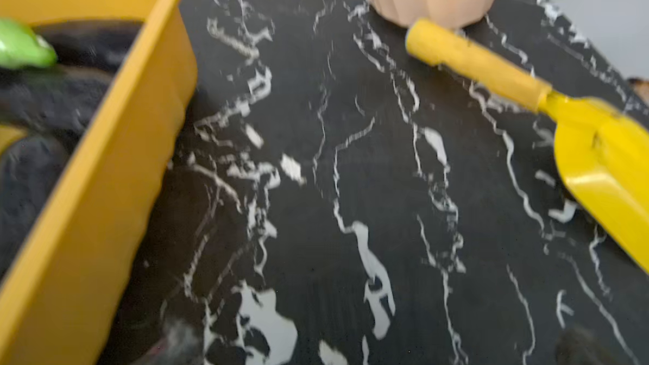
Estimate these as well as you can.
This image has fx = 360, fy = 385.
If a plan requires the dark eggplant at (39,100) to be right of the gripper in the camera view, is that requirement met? No.
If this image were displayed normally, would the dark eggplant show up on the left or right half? Left.
